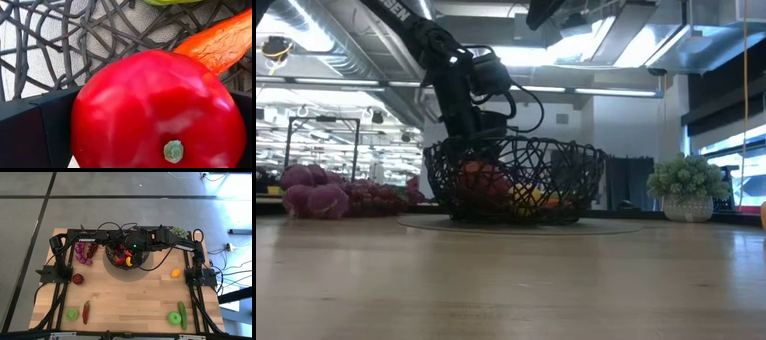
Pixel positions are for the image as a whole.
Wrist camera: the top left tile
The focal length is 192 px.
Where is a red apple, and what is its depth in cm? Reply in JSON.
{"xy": [157, 111], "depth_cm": 6.8}
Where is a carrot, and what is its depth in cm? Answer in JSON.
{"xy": [243, 28], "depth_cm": 12.4}
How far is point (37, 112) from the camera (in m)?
0.062
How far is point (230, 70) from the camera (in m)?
0.159
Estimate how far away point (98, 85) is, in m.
0.076
